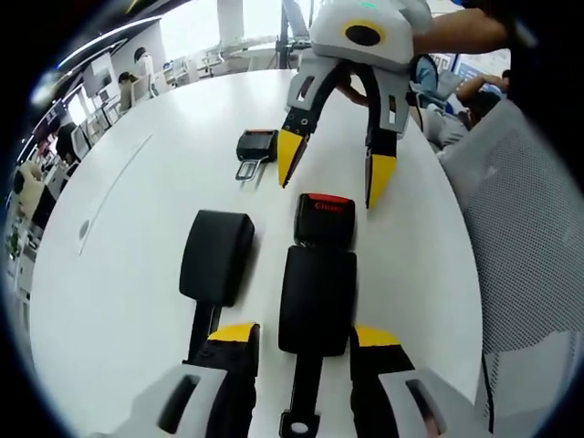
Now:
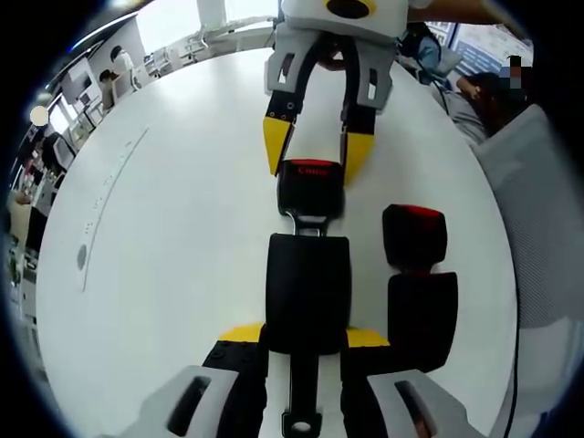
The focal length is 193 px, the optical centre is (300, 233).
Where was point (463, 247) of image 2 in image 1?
[395, 243]
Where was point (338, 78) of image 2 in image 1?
hidden
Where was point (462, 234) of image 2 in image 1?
[396, 231]
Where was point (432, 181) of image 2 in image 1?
hidden
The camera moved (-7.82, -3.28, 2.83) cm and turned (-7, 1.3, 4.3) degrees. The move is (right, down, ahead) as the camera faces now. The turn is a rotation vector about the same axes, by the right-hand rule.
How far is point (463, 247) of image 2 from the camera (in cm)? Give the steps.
Same point in image 1: (395, 243)
Lens distortion: too large to triangulate
Estimated depth ≈ 14.6 cm
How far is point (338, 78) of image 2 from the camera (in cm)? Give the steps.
Same point in image 1: hidden, so can't triangulate
Estimated depth ≈ 26.6 cm
